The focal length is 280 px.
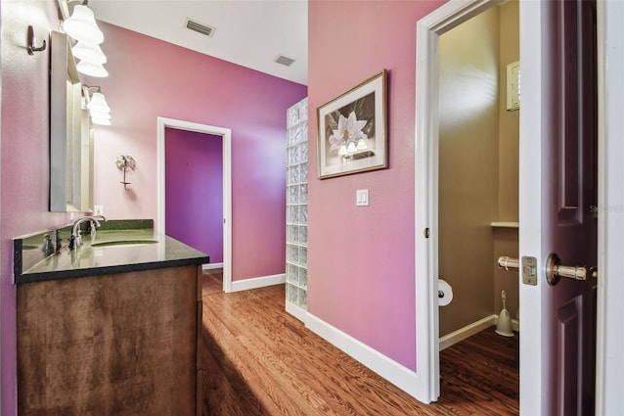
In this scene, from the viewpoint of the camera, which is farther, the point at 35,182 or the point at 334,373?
the point at 334,373

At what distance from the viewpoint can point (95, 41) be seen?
4.77ft

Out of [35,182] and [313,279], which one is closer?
[35,182]

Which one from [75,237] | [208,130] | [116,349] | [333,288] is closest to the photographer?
[116,349]

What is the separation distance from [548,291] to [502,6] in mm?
3066

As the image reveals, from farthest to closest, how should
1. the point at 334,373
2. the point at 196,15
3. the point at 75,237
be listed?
the point at 196,15 → the point at 334,373 → the point at 75,237

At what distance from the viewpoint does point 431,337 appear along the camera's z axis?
1.49m

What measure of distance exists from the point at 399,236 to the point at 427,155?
49 centimetres

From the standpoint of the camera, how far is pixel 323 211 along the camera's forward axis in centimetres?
230

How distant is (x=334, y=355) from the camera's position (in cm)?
197

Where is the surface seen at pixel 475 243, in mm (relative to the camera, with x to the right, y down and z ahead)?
(1365, 293, 2302)

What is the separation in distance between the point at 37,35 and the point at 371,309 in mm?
2071

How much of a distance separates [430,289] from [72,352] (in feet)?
4.99

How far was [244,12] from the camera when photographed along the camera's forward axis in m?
2.68

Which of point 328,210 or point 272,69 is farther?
point 272,69

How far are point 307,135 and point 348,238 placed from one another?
3.66 feet

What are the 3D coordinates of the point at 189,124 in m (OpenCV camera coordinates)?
(-1.45, -0.98, 3.27)

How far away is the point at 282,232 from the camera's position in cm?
402

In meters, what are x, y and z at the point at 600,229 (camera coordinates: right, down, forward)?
(0.46, 0.03, 0.44)

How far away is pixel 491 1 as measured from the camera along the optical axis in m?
1.26

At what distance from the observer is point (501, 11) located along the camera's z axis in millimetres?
2491

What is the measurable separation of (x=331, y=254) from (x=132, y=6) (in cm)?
292

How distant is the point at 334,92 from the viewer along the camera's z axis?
7.14 feet
